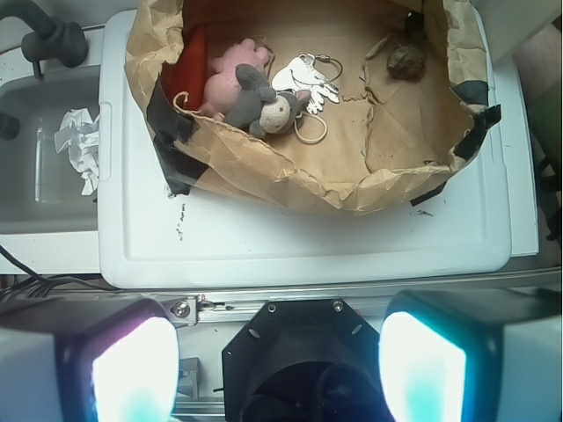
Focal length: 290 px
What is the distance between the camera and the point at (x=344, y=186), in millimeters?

168 millimeters.

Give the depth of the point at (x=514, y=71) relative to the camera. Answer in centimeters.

29.2 centimeters.

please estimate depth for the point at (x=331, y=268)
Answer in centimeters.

28.1 centimeters.

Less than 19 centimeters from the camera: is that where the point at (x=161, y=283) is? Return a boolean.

False

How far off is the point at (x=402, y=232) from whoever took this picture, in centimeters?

28.2 centimeters.

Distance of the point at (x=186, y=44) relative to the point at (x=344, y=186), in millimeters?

223 millimeters.

